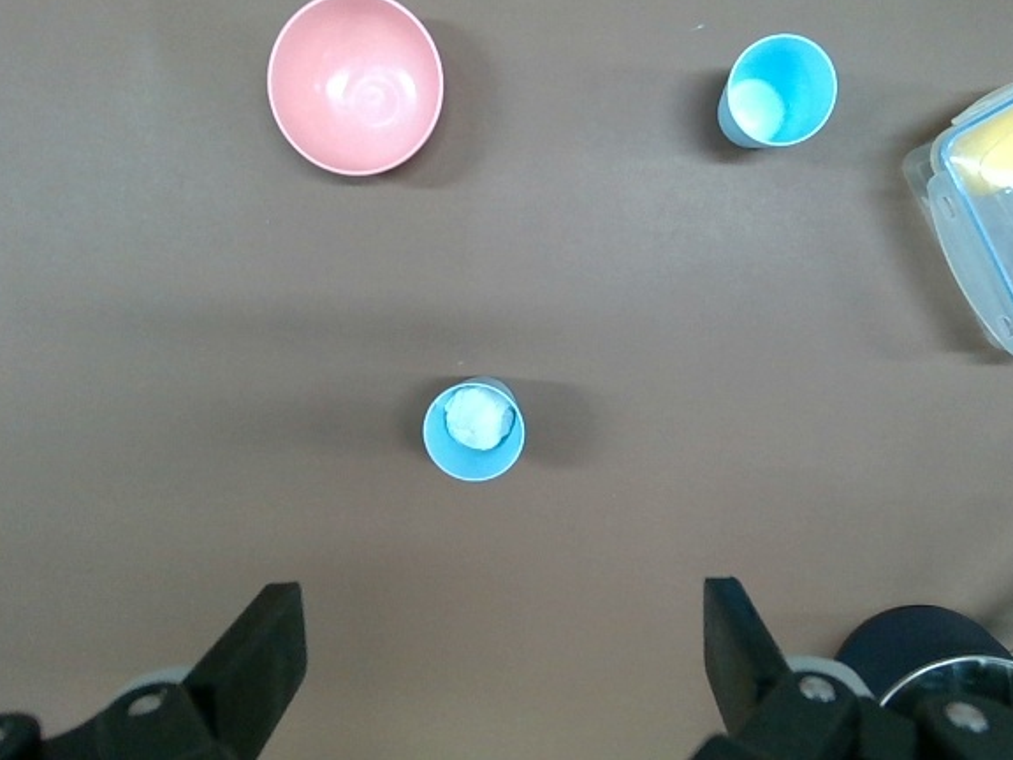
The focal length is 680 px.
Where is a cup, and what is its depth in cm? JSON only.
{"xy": [779, 92], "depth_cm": 53.8}
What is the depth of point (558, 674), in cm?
62.4
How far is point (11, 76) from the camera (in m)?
0.566
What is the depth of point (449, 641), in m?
0.623
